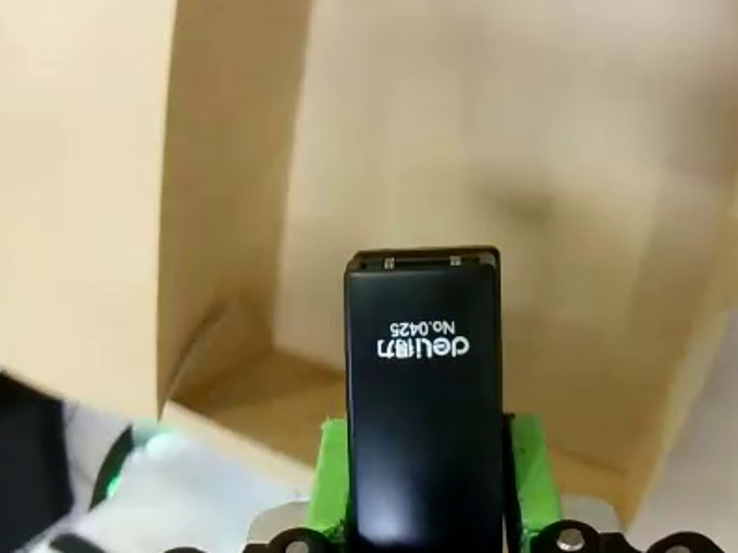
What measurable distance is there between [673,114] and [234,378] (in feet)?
0.693

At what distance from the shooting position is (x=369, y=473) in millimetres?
115

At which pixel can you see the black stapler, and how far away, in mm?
(423, 391), 115 mm

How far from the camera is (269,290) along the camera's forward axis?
0.318m

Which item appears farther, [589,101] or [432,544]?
[589,101]

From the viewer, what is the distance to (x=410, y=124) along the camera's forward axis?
0.274 metres

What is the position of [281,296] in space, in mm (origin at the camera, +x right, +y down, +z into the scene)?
(-42, 9, 324)

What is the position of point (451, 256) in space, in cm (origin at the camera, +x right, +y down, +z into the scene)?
(1.4, -0.3, 12.0)

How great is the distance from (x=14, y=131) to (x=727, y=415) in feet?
1.048

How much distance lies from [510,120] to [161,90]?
0.429 ft

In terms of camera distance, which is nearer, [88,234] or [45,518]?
[88,234]

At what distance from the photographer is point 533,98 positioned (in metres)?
0.249

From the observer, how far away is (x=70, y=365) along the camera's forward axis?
0.272 m

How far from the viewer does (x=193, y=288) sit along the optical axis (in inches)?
10.41

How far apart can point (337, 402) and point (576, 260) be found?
0.118m

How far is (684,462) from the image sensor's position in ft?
0.857

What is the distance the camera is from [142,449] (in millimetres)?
559

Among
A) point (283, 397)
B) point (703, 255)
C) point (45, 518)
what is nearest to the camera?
point (703, 255)
